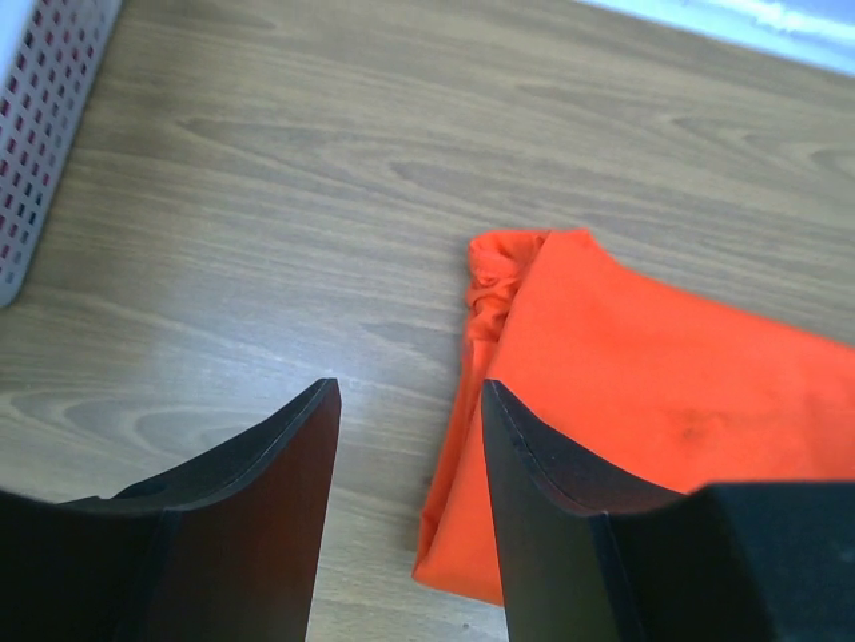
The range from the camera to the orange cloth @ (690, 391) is 25.8 centimeters.
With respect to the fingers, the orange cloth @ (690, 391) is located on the right.
